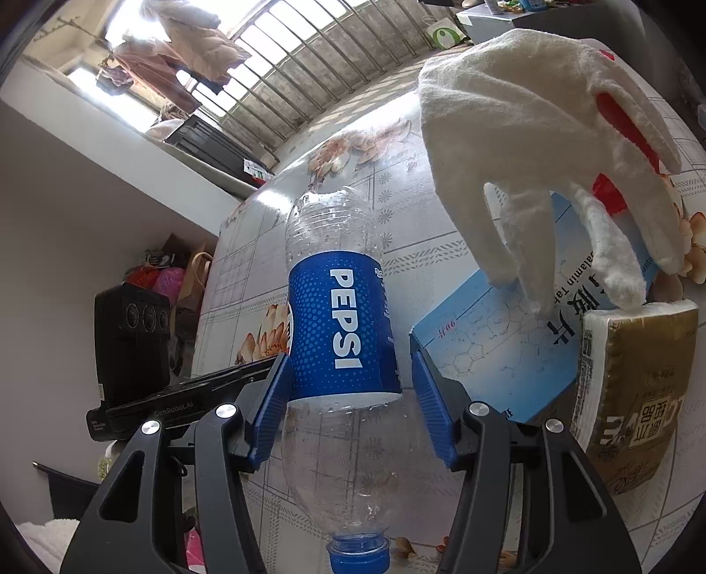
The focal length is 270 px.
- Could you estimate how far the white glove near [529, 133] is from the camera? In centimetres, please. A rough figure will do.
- 7 centimetres
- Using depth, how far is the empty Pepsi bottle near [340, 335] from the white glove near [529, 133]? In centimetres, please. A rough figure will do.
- 12 centimetres
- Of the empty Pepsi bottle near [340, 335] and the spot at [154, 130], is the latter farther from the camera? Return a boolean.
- true
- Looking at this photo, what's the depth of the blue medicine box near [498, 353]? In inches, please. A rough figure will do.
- 4 inches
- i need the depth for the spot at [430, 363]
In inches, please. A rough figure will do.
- 4 inches
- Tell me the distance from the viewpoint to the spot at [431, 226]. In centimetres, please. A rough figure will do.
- 18 centimetres
